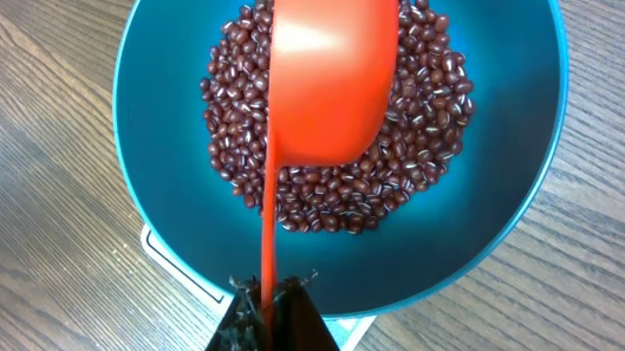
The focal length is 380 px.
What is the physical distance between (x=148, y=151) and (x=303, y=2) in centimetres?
10.6

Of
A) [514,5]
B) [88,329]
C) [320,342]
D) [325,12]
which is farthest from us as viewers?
[88,329]

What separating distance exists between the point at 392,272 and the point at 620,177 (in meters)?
0.14

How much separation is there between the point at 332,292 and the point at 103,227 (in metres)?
0.21

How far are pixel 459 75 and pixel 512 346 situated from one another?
0.15 m

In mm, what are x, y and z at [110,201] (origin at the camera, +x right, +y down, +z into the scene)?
(-153, 20, 279)

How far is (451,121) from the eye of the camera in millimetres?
176

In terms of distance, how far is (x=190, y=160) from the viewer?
0.19 m

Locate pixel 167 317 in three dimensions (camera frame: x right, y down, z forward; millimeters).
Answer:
(-103, 100, 267)

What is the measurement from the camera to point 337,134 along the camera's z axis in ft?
0.35

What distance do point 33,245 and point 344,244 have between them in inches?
10.58

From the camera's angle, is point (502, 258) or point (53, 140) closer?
point (502, 258)

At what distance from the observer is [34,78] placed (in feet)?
0.98

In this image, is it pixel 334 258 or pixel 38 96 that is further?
pixel 38 96

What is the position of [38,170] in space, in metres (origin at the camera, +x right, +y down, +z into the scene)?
(-0.225, -0.004, 0.296)

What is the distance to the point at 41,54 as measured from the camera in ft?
0.97

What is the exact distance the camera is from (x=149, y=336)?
27.0cm

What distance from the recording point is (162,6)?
0.535 feet

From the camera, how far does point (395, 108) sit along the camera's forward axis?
179mm

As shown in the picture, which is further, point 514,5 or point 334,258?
point 334,258

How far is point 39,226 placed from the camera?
0.30 metres

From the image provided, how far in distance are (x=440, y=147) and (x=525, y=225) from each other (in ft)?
0.26

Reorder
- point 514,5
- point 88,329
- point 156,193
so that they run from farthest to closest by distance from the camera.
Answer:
1. point 88,329
2. point 156,193
3. point 514,5
